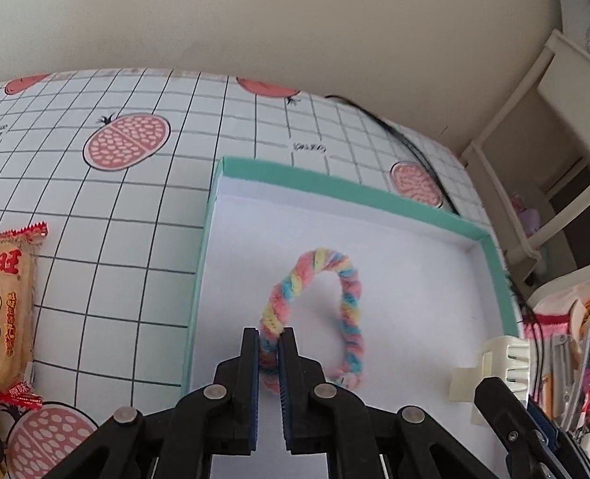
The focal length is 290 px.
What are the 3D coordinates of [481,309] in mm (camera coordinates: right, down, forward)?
(160, 55, 201)

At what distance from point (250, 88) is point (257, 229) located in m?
0.175

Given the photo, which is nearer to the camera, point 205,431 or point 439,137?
point 205,431

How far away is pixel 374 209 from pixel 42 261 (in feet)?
0.691

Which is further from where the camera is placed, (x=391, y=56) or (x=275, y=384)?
(x=391, y=56)

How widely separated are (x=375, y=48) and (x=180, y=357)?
39.1 cm

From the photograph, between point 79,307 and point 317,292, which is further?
point 317,292

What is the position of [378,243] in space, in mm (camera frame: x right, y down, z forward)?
(58, 2, 191)

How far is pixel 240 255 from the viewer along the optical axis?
152mm

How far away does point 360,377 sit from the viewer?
0.136 m

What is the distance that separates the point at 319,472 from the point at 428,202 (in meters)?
0.239

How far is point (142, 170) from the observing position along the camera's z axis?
0.166m

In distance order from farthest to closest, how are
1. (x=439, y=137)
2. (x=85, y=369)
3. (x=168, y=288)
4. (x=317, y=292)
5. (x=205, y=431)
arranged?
1. (x=439, y=137)
2. (x=317, y=292)
3. (x=168, y=288)
4. (x=85, y=369)
5. (x=205, y=431)

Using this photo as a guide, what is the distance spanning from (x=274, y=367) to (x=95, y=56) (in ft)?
1.383

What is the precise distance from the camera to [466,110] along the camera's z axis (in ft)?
1.200

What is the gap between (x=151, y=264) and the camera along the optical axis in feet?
0.449

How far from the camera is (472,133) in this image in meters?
0.399

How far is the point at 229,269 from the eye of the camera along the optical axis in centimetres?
14.5

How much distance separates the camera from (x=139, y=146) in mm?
177

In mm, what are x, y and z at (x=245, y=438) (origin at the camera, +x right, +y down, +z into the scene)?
(-12, 51, 61)

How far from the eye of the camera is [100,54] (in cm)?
25.6

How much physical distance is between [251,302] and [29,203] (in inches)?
6.31

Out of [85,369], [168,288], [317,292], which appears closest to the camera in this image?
[85,369]
